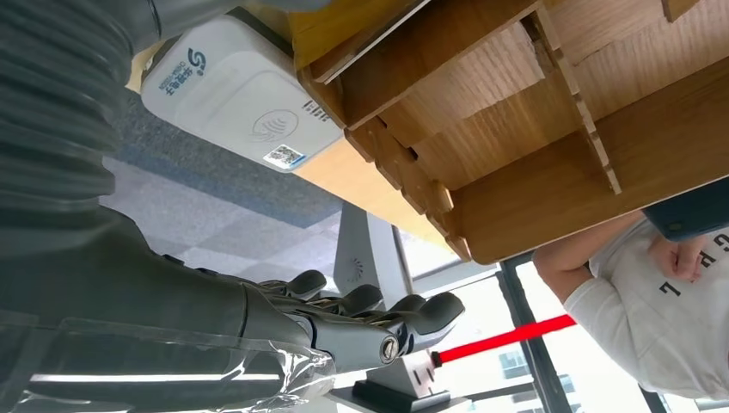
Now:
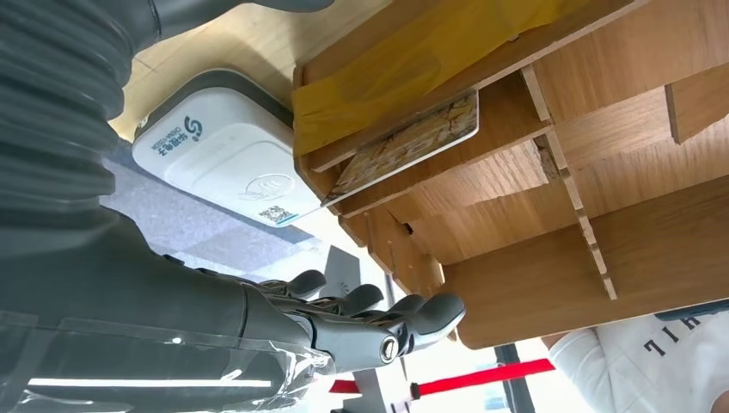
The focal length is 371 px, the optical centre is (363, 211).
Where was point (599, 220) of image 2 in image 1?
[600, 123]
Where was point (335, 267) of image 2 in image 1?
[347, 244]
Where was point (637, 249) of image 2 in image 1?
[638, 144]
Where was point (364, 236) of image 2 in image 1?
[370, 150]
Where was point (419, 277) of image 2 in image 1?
[429, 200]
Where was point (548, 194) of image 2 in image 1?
[546, 98]
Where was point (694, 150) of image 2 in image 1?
[688, 34]
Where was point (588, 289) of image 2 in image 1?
[592, 189]
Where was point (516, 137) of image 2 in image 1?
[506, 18]
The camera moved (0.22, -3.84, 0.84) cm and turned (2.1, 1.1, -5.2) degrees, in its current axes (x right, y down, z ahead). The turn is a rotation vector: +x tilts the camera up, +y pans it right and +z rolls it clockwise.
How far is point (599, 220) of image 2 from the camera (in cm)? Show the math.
In image 1: (600, 123)
Lens distortion: small
With the camera's turn undone = (600, 123) rotated by (-2.1, -1.1, 5.2) degrees = (595, 159)
Disparity in y = 159 - 220 = -61 px
Pixels from centre = 159 - 211 = -52 px
Depth = (focal length · move down - pixels from centre · move ahead) / disparity = (371 · (-3.84) - (-52) · 0.84) / (-61) = (-1424.64 - (-43.68)) / (-61) = -1380.96 / (-61) = 22.6 cm
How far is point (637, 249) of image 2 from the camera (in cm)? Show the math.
In image 1: (638, 144)
Lens distortion: small
With the camera's turn undone = (638, 144) rotated by (-2.1, -1.1, 5.2) degrees = (630, 183)
Disparity in y = 183 - 249 = -66 px
Pixels from centre = 183 - 211 = -28 px
Depth = (focal length · move down - pixels from centre · move ahead) / disparity = (371 · (-3.84) - (-28) · 0.84) / (-66) = (-1424.64 - (-23.52)) / (-66) = -1401.12 / (-66) = 21.2 cm
